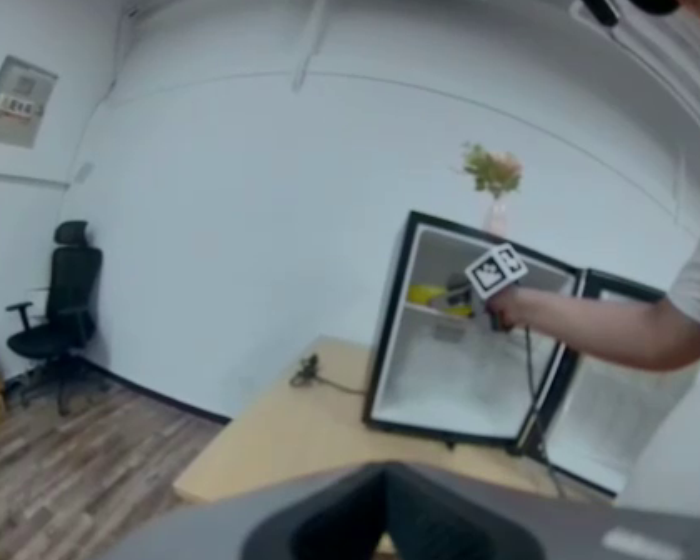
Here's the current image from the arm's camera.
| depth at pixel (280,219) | 129.7 cm |
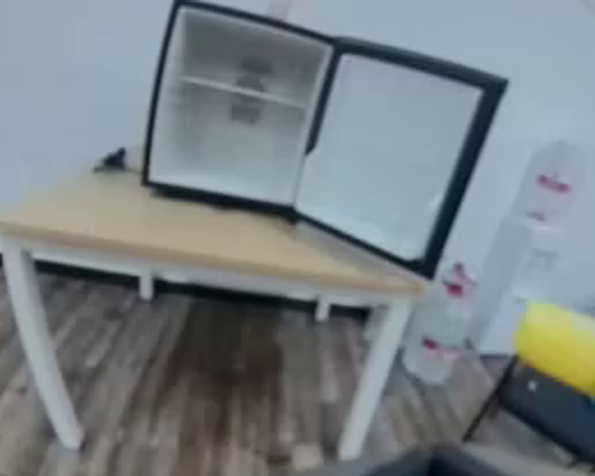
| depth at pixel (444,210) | 65.6 cm |
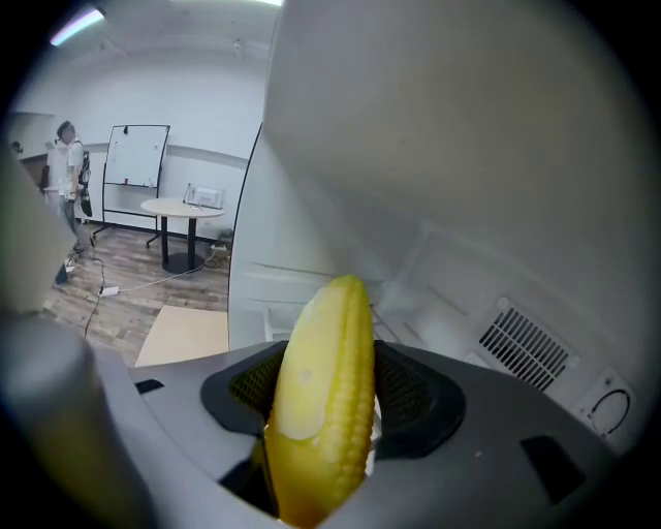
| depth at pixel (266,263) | 12.3 cm |
